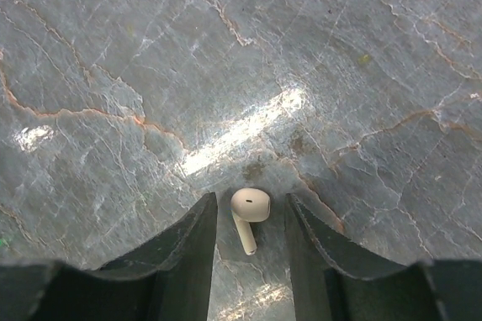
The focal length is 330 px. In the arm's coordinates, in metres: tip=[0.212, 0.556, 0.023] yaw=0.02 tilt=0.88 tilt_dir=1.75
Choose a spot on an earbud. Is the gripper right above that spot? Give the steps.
Earbud: pixel (250, 202)
Going straight down, the gripper lands at: (250, 202)
Gap right in the picture: about 0.001 m
Gap up in the picture: about 0.000 m
Picture right, in the arm's axes = (cos(yaw), sin(yaw)) = (cos(0.02), sin(0.02)) = (1.000, 0.020)
Picture up, in the arm's axes = (-sin(yaw), cos(yaw)) = (-0.020, 1.000)
Move = gap right * picture right + gap up * picture up = 0.001 * (1.000, 0.020) + 0.000 * (-0.020, 1.000) = (0.001, 0.000) m
Target = tip + move = (0.212, 0.556) + (0.001, 0.000) = (0.213, 0.556) m
Distance to move = sqrt(0.001^2 + 0.000^2) = 0.001 m
Lined up (within 0.02 m)? 0.001 < 0.02, so yes
